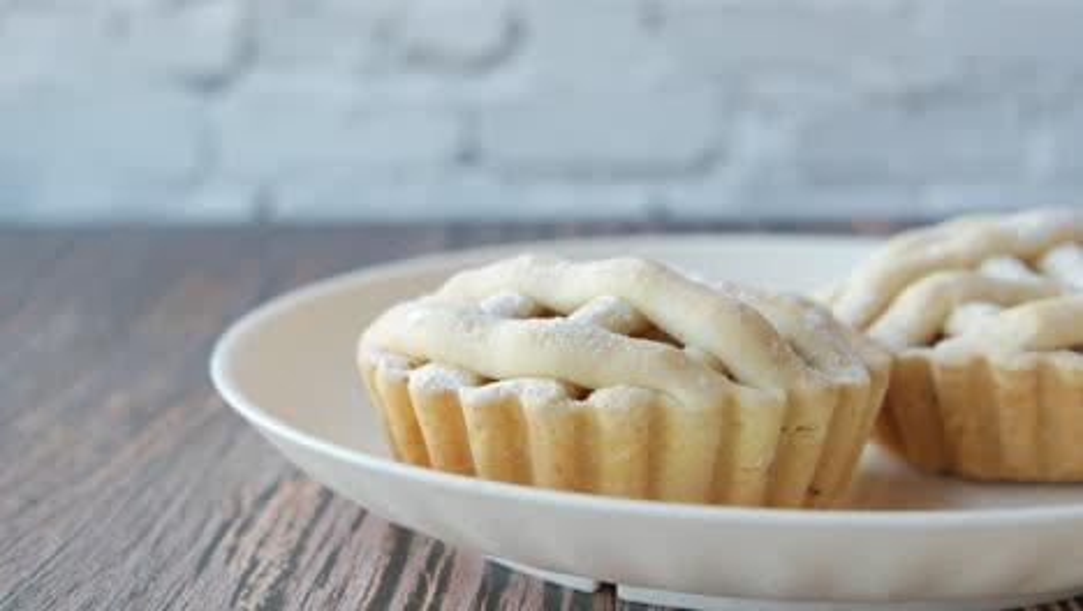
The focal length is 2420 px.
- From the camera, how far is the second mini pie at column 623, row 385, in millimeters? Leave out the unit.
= 354
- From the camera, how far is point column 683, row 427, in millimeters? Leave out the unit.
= 353
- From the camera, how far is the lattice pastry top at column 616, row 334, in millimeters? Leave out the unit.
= 359
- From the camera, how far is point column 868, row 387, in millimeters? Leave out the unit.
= 374
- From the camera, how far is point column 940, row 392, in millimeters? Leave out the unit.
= 404
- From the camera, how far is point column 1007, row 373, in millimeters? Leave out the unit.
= 398
